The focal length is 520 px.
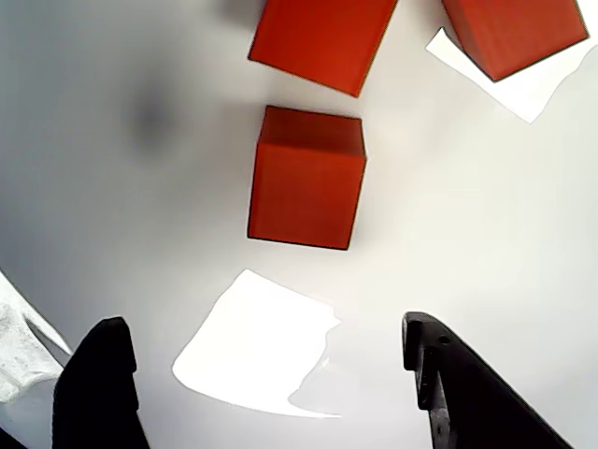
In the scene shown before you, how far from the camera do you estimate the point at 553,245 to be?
0.135m

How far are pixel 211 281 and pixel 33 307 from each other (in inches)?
2.58

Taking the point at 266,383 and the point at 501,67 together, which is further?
the point at 266,383

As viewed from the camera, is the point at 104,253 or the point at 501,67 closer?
the point at 501,67

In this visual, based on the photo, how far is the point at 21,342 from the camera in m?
0.142

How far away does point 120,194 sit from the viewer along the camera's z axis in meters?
0.121

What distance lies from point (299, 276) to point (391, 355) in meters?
0.040

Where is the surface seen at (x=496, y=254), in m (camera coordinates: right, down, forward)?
(0.044, 0.009, 0.135)

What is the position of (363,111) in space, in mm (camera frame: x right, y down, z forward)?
(6, -25, 115)

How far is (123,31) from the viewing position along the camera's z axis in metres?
0.103

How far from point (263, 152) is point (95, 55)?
0.173 feet

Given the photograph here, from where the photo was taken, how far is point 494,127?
0.118 m

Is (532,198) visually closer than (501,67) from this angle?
No

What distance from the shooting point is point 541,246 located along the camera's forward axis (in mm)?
135

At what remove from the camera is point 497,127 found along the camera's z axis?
11.8cm

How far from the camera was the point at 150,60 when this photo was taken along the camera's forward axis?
0.107 metres

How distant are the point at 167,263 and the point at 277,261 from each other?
3.0 centimetres

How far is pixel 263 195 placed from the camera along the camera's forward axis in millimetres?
99

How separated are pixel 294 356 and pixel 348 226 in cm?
6.1

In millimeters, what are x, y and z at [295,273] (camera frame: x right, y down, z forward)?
(-11, 14, 135)
